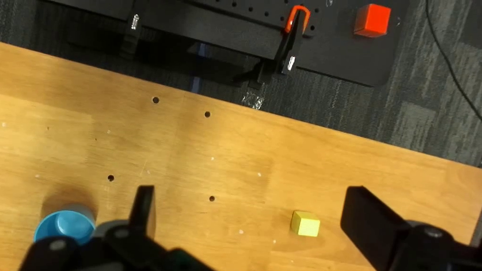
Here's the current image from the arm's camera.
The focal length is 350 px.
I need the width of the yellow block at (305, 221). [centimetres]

4.6

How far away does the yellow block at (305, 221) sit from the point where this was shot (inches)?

22.4

